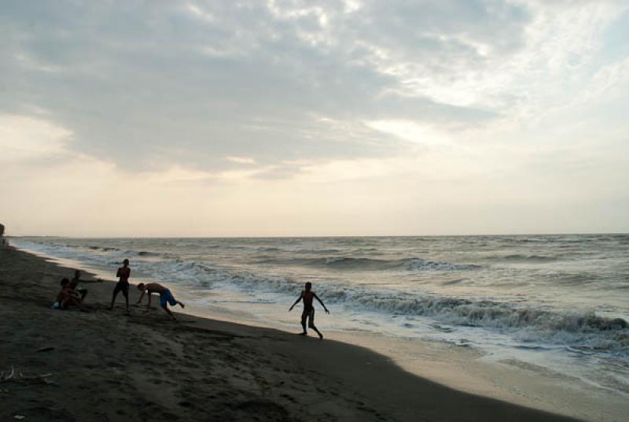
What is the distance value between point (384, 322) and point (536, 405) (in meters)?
7.83

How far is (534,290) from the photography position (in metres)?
19.6

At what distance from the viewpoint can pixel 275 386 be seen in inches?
259

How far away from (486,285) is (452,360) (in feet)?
45.5

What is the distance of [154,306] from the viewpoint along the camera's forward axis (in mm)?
14875

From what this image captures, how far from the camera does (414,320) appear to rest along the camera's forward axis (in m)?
14.8

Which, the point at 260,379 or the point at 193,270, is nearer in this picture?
the point at 260,379

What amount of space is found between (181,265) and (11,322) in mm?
29008

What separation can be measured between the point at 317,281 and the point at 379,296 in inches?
313

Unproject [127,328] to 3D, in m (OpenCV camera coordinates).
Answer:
(-4.08, 2.57, 9.29)

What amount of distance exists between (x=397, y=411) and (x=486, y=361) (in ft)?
13.5

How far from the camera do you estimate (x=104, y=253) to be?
57375mm

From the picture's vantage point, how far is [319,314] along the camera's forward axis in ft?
52.1

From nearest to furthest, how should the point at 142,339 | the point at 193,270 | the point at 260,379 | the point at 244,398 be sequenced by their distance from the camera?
the point at 244,398 → the point at 260,379 → the point at 142,339 → the point at 193,270

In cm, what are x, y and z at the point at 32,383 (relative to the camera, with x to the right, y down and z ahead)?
(-330, 201, 498)

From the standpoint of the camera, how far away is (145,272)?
1264 inches

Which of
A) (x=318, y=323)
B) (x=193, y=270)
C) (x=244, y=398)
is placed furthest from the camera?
(x=193, y=270)

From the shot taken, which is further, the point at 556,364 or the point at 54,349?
the point at 556,364

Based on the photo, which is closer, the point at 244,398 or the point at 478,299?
the point at 244,398

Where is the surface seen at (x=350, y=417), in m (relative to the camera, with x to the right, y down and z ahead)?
(0.47, 2.74, 5.64)

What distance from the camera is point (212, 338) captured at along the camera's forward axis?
388 inches

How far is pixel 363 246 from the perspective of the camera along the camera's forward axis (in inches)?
3041

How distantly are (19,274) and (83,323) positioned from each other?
14.6m
